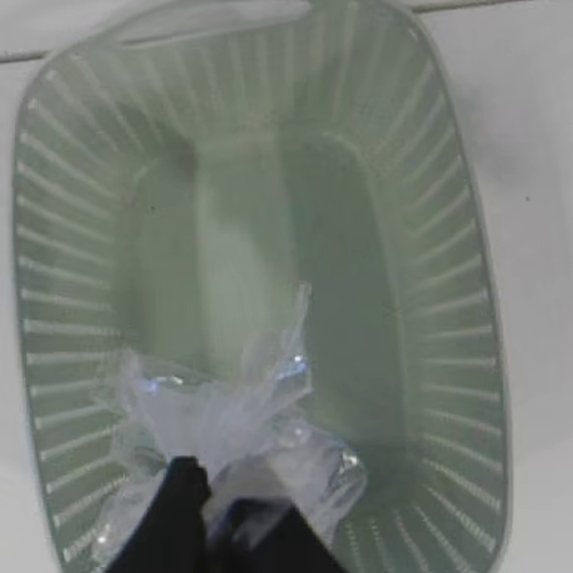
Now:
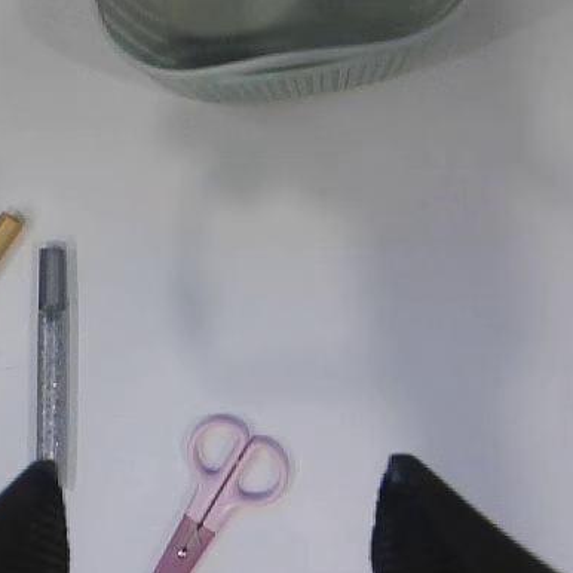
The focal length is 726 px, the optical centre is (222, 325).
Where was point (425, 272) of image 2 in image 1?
out of view
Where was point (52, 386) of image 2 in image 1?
out of view
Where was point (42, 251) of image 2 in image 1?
out of view
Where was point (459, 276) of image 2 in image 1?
out of view
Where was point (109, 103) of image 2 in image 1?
hidden
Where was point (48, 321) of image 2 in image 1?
out of view
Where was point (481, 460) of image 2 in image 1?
out of view
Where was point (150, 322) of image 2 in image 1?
out of view
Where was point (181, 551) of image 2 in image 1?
out of view
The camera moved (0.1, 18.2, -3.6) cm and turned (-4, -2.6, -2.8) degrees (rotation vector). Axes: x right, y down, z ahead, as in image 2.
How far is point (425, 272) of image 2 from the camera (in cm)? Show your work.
In image 1: out of view, so can't triangulate
Depth: about 35.2 cm
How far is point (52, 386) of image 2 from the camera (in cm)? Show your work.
In image 1: out of view, so can't triangulate
Depth: about 37.5 cm
